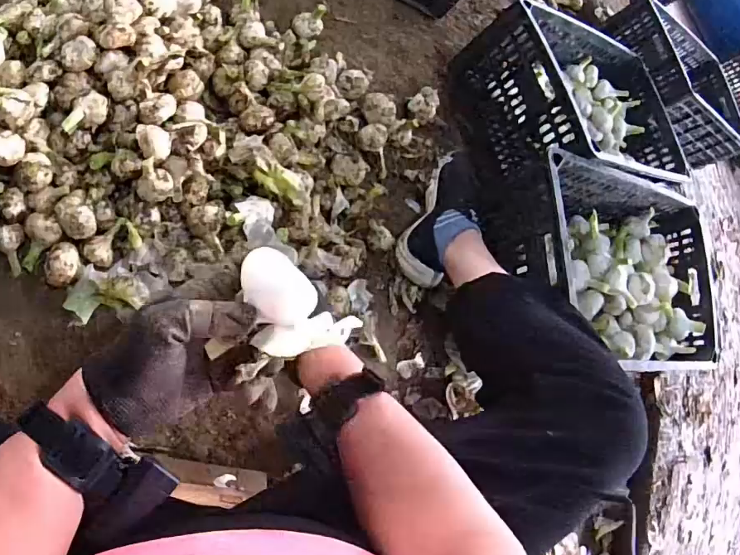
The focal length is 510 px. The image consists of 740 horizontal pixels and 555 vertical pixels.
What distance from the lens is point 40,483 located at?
224 millimetres

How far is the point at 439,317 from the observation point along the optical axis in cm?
77.4

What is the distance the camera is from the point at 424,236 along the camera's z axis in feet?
2.505

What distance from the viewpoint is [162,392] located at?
0.279 meters

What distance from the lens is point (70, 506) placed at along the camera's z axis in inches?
9.47

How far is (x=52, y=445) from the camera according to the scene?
0.247m

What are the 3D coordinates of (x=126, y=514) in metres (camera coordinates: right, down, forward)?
(-0.151, 0.151, 0.272)

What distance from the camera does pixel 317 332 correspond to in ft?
1.012

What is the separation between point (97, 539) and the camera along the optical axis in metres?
0.260

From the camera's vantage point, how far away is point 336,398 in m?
0.400
